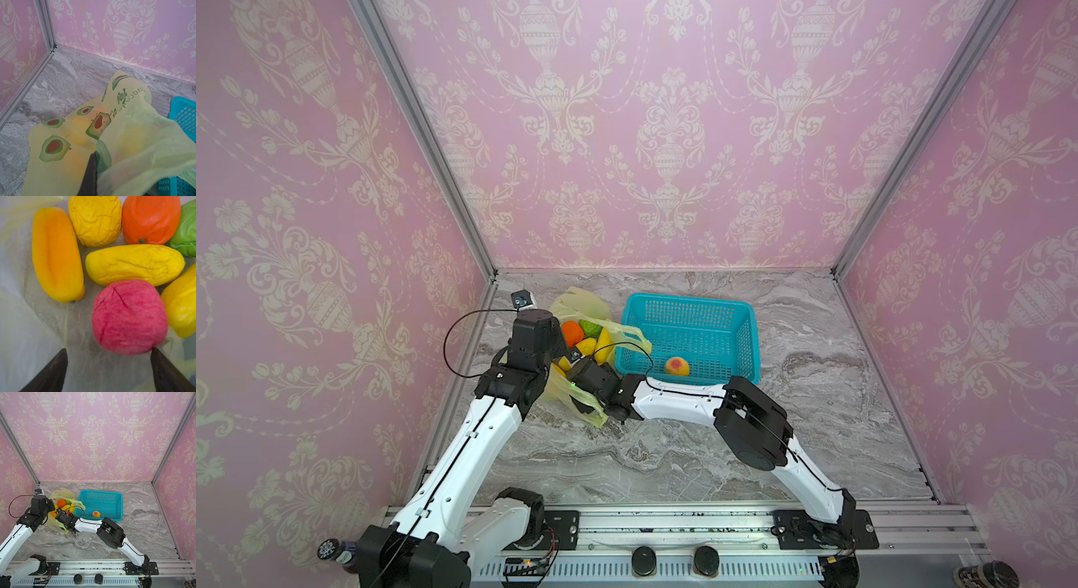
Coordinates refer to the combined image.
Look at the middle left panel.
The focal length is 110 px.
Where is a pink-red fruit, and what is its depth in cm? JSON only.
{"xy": [128, 316], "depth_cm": 8.5}
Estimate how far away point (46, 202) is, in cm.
19.6
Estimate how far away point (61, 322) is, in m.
0.136
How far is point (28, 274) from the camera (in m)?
0.151
